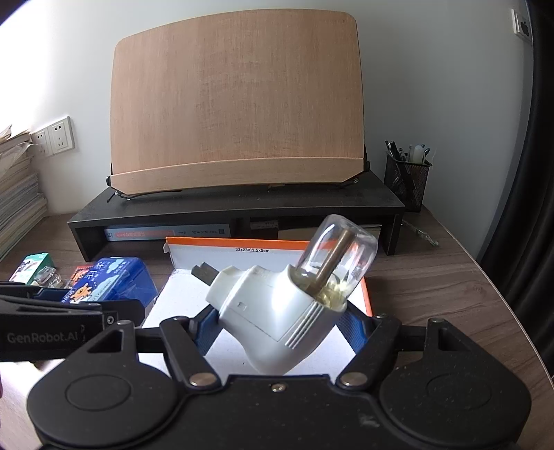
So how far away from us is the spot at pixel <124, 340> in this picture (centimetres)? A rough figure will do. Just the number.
7
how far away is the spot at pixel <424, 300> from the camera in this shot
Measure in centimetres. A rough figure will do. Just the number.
27
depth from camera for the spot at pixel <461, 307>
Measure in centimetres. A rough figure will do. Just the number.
25
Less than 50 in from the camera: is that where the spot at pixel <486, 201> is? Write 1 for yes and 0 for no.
1
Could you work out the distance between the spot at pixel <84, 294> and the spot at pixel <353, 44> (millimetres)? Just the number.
432
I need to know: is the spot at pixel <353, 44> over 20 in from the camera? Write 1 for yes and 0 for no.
0
